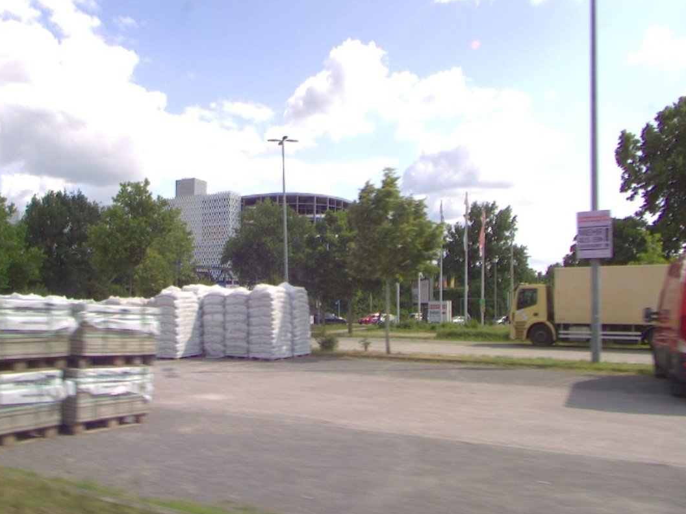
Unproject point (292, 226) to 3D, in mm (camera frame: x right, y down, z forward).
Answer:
(-5788, -3261, 70838)

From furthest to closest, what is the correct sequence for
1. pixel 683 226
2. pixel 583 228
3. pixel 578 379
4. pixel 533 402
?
pixel 683 226, pixel 583 228, pixel 578 379, pixel 533 402

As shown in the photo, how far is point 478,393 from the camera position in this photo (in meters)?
12.5

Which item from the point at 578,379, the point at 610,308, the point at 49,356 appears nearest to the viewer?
the point at 49,356

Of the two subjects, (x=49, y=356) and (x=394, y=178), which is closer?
(x=49, y=356)

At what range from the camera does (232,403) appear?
1017cm

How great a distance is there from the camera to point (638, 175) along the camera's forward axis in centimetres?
5603

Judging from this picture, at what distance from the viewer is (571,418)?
32.1 feet

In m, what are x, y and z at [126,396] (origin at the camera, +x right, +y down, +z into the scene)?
(-2.56, 1.59, 7.17)

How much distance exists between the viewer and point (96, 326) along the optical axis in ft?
22.4

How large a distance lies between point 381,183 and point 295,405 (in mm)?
11996

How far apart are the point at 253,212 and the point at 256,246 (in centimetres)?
422

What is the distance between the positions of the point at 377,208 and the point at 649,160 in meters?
43.1

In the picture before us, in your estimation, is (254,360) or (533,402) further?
(254,360)

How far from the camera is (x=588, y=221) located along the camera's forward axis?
1824 cm

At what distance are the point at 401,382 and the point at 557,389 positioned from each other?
3036mm

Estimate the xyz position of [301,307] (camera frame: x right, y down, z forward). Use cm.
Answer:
(-134, 155, 2008)

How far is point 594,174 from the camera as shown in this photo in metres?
18.4

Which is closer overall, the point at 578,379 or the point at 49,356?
the point at 49,356

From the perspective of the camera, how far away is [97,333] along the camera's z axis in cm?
682

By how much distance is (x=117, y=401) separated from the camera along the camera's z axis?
7.02 meters

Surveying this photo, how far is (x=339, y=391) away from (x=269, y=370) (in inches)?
163

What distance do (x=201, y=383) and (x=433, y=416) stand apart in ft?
17.8
